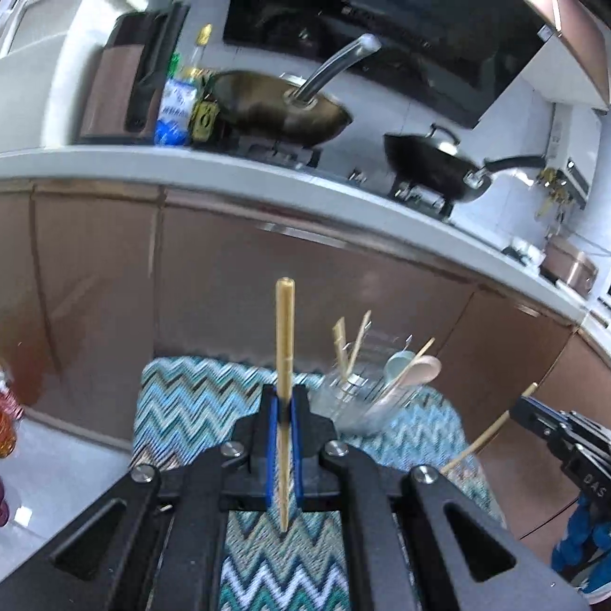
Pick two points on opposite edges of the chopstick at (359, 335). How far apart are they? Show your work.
Actual span ≈ 10.4 cm
Edge pixels: (346, 377), (368, 310)
Span in pixels = √((368 - 346)² + (377 - 310)²) = 71 px
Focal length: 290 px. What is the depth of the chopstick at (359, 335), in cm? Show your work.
Distance = focal length · actual span / span in pixels = 290 · 10.4 / 71 = 42.5 cm
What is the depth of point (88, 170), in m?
0.308
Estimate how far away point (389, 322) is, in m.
0.501
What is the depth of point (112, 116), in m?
0.310
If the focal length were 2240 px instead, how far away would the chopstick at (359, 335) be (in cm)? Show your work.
Distance = focal length · actual span / span in pixels = 2240 · 10.4 / 71 = 328.1 cm
